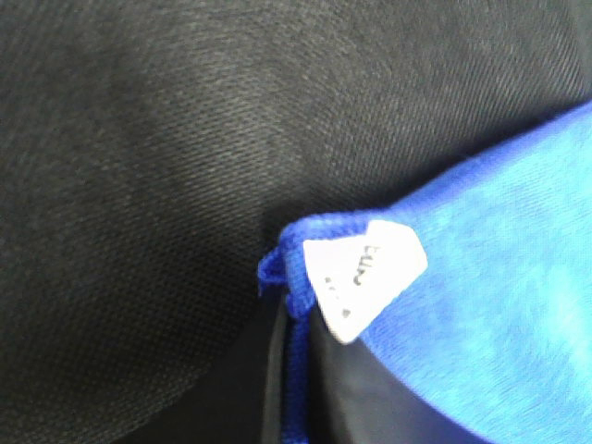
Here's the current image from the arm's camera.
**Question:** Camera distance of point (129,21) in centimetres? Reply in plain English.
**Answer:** In this image, the depth of point (129,21) is roughly 10.4 centimetres.

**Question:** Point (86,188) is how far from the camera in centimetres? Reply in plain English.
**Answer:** The photo places point (86,188) at a depth of 10.0 centimetres.

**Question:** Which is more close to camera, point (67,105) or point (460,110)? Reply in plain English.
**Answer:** Of point (67,105) and point (460,110), the one in front from the camera's view is point (67,105).

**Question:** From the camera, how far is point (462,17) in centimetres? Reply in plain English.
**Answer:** From the viewpoint of this photo, point (462,17) is 14.2 centimetres away.

